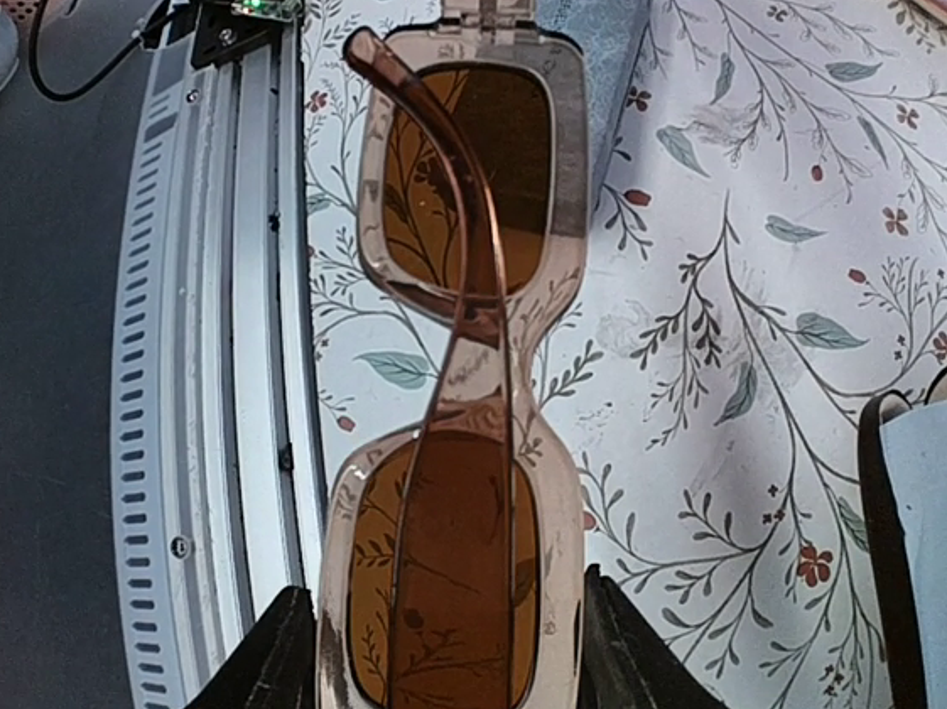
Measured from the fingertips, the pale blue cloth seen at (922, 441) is 171 mm away.
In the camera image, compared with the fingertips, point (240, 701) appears lower.
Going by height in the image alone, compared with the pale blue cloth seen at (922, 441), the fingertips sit lower.
